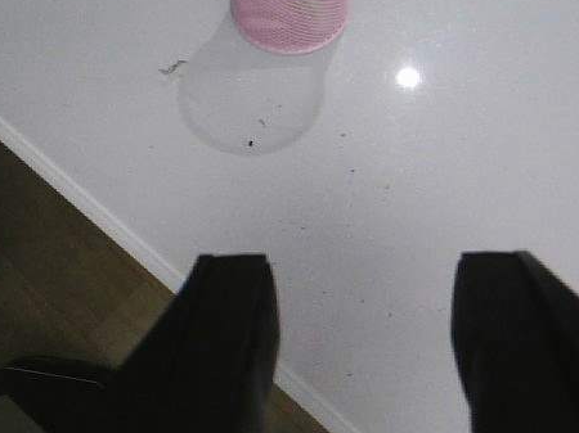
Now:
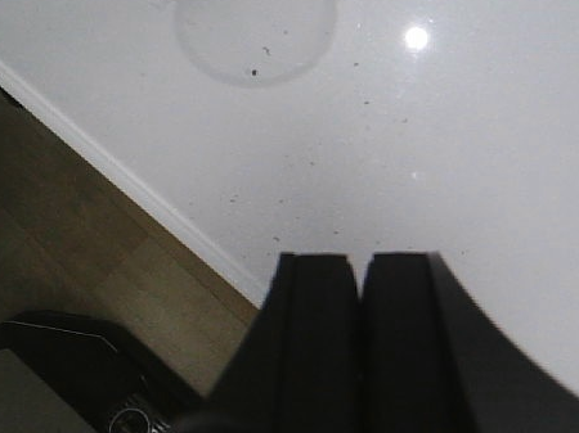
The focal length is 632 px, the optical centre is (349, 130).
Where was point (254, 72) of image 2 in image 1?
[250, 143]
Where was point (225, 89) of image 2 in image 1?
[224, 159]
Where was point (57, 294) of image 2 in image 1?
[54, 340]
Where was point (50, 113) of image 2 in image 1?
[64, 183]
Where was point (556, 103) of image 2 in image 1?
[525, 169]
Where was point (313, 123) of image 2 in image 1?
[304, 190]
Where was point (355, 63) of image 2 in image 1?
[342, 133]
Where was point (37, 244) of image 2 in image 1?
[35, 290]
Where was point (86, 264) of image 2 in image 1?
[83, 309]
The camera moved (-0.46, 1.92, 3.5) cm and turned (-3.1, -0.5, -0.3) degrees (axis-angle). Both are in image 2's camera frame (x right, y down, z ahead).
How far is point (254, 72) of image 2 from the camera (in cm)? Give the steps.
Match in image 1: (250, 143)
Lens distortion: small
With the camera's turn undone = (250, 143) rotated by (3.1, 0.5, 0.3) degrees = (256, 108)
Shift in y = 108 - 72 = 36 px
Pixels from centre = 108 - 130 = -22 px
Depth = (focal length · move down - pixels from centre · move ahead) / shift = (632 · 1.92 - (-22) · 3.5) / 36 = (1213.44 - (-77)) / 36 = 1290.44 / 36 = 35.8 cm
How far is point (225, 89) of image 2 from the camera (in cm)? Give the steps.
Match in image 1: (224, 159)
Lens distortion: small
With the camera's turn undone = (224, 159) rotated by (3.1, 0.5, 0.3) degrees = (230, 124)
Shift in y = 124 - 89 = 35 px
Pixels from centre = 124 - 130 = -6 px
Depth = (focal length · move down - pixels from centre · move ahead) / shift = (632 · 1.92 - (-6) · 3.5) / 35 = (1213.44 - (-21)) / 35 = 1234.44 / 35 = 35.3 cm
